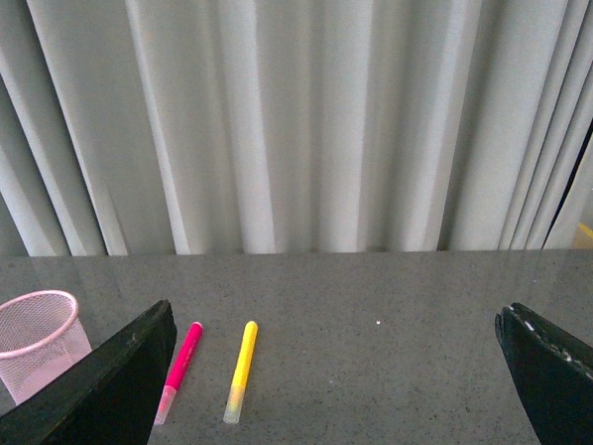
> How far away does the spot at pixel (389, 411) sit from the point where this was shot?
39.6 centimetres
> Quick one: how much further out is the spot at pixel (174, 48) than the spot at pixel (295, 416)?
13.4 centimetres
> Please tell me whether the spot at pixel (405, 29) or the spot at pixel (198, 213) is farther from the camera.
the spot at pixel (198, 213)
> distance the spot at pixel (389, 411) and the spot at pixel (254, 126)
40.1 centimetres
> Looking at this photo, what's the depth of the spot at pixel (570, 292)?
55.7 centimetres
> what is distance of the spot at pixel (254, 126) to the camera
56.7 centimetres
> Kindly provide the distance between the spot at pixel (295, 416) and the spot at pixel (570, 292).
43.7 centimetres
